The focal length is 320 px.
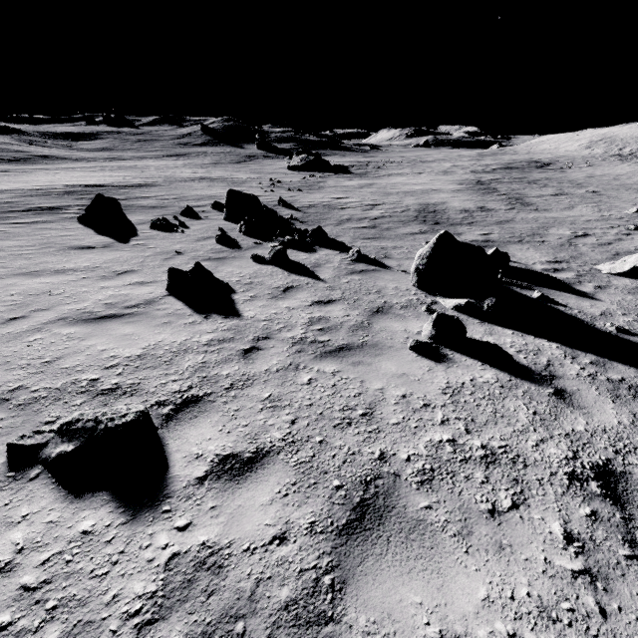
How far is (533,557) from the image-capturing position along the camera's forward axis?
221cm

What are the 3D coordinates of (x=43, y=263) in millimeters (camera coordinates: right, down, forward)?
(-7115, -1428, 8234)

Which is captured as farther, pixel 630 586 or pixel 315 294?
pixel 315 294

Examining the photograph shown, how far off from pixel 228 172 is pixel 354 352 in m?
37.4

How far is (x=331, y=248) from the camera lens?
1052 centimetres

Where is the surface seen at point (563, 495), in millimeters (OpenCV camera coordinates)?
(2060, 1490, 2686)

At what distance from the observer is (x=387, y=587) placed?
2.00 meters

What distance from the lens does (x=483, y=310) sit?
6.07 metres

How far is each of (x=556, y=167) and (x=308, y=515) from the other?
54521 mm

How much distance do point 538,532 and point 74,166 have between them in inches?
2051

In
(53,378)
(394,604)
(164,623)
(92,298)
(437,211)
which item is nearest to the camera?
(164,623)

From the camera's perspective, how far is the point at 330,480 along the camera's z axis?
106 inches

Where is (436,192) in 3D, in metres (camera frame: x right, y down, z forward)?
(8.74, -9.41, 23.80)

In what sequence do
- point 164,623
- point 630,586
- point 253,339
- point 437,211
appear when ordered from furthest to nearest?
point 437,211 > point 253,339 > point 630,586 > point 164,623

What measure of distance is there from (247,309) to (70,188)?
2438 centimetres

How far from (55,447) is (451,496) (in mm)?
3414

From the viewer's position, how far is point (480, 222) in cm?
1503

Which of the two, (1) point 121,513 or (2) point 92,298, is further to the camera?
(2) point 92,298

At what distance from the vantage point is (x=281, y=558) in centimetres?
212

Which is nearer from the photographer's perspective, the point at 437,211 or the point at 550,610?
the point at 550,610

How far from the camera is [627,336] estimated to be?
18.6ft

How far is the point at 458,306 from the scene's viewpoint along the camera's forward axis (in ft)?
20.9

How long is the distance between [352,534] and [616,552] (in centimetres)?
189
